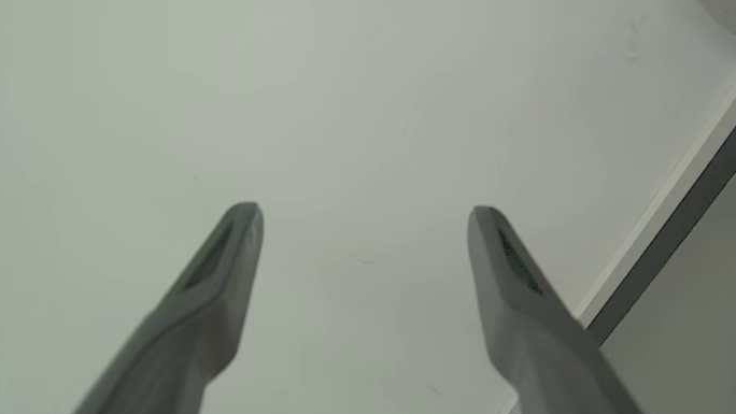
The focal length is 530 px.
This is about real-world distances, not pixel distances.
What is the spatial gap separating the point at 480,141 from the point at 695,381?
1.238 ft

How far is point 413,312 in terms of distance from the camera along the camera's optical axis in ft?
2.431

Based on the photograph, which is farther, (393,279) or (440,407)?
(440,407)

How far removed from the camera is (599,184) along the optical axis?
2.090 feet

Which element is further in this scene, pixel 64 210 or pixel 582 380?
pixel 64 210

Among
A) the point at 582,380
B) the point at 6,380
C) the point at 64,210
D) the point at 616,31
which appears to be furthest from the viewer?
the point at 6,380

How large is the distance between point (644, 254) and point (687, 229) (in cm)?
6.1

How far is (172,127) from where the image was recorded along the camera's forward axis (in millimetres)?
589

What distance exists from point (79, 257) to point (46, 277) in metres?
0.063

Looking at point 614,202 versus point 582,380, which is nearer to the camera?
point 582,380

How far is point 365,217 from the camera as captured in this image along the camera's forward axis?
0.656 m

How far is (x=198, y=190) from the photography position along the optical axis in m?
0.633

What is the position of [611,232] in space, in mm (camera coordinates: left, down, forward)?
(-314, 34, 675)

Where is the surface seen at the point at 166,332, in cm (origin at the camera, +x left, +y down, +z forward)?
(3.0, 1.8, 7.7)

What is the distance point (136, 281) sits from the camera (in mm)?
707

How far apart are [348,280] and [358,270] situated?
2.2 centimetres

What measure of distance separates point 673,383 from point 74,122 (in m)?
0.772

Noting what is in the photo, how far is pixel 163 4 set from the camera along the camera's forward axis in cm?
51.9

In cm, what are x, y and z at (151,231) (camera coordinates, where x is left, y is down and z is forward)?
(27.6, 3.1, 66.4)

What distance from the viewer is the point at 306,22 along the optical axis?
0.530 metres

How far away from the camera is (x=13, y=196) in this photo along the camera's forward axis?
2.080 ft

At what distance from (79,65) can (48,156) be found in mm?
126

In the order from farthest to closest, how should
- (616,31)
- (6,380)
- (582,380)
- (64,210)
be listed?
(6,380) > (64,210) > (616,31) > (582,380)
